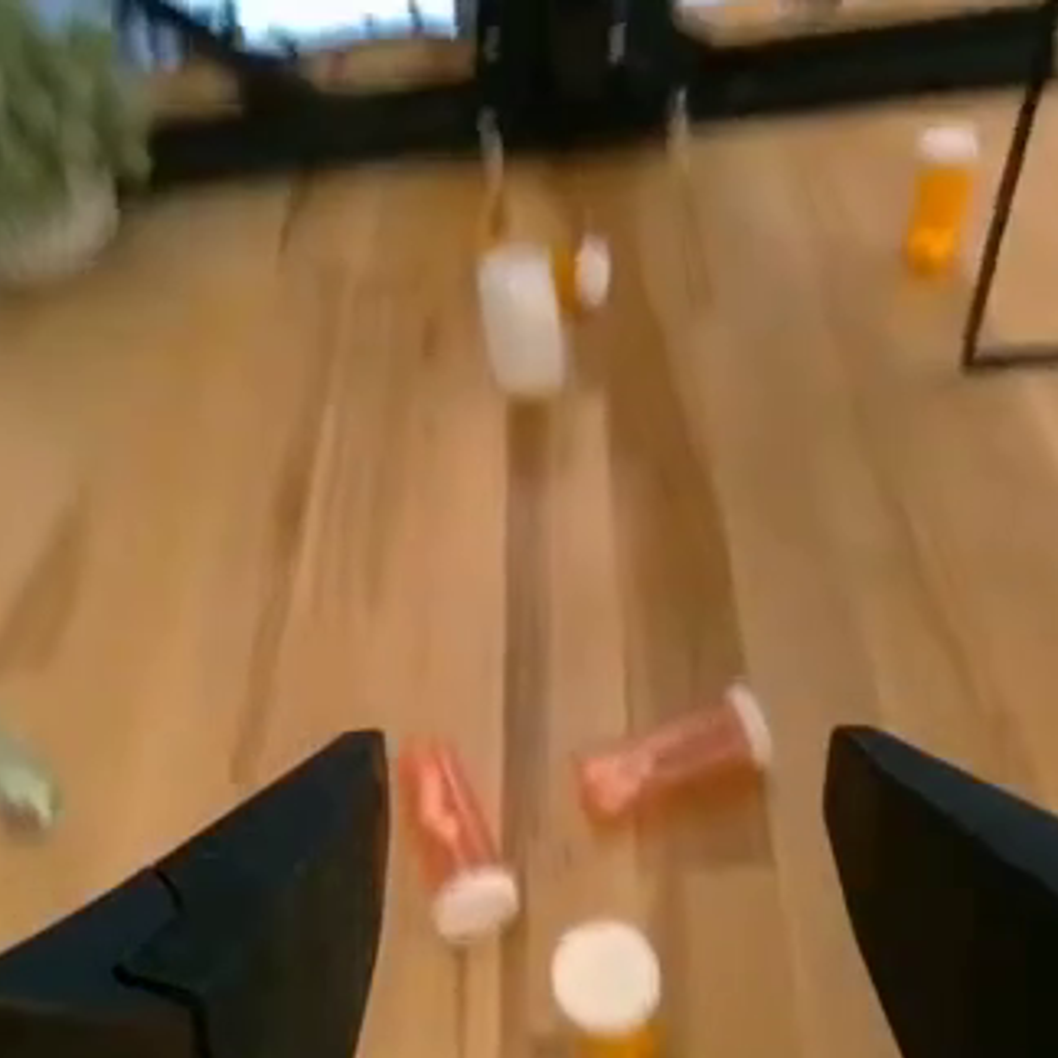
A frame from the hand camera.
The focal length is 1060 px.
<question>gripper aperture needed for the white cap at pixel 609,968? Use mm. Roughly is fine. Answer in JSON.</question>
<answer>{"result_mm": 26}</answer>
